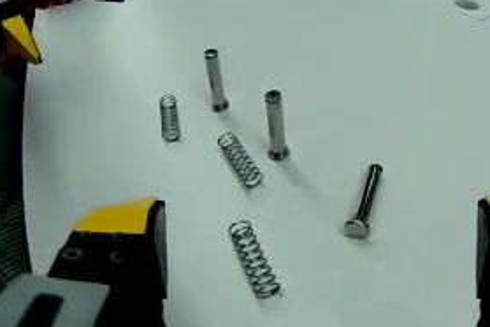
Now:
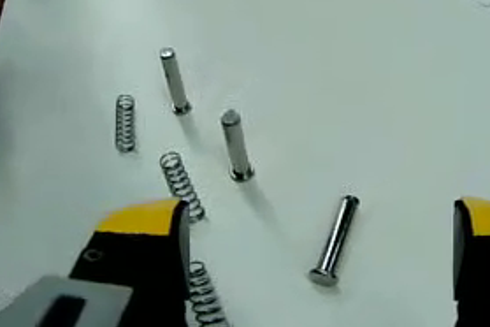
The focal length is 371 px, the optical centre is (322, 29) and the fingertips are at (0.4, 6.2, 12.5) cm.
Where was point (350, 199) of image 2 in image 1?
[376, 167]
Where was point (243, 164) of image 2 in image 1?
[280, 145]
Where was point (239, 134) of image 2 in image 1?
[281, 111]
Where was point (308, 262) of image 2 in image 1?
[342, 216]
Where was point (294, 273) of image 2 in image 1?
[330, 228]
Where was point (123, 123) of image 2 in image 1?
[168, 118]
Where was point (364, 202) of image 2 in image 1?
[387, 171]
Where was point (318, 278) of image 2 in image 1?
[352, 230]
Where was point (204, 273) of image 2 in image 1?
[251, 232]
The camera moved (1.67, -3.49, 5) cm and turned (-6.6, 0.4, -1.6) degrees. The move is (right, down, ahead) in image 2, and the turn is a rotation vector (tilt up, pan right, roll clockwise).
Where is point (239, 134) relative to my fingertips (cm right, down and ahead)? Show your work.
Match in image 1: (281, 111)
Lens distortion: small
Corrected for the turn = (281, 111) rotated by (6.6, -0.4, 1.6) degrees = (278, 66)
Disparity in y = 66 - 134 = -68 px
Pixels from centre = 66 - 29 = 37 px
Depth = (focal length × move down - pixels from centre × move ahead) / disparity = (371 × (-3.49) - 37 × 5) / (-68) = (-1294.79 - 185) / (-68) = -1479.79 / (-68) = 21.8 cm
Right of the camera ≈ -5.1 cm
Down from the camera ≈ 6.4 cm
Offset = (right, down, depth) - fingertips = (-5.1, 6.4, 21.8) - (0.4, 6.2, 12.5) = (-5.5, 0.2, 9.3) cm
Is that point where the fingertips would close? no
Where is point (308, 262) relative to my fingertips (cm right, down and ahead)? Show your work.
Match in image 1: (342, 216)
Lens distortion: too large to triangulate
Depth by eye ≈ 18.4 cm
Right of the camera ≈ -0.8 cm
Down from the camera ≈ 13.4 cm
Offset = (right, down, depth) - fingertips = (-0.8, 13.4, 18.4) - (0.4, 6.2, 12.5) = (-1.2, 7.2, 5.9) cm
Is that point where the fingertips would close? no
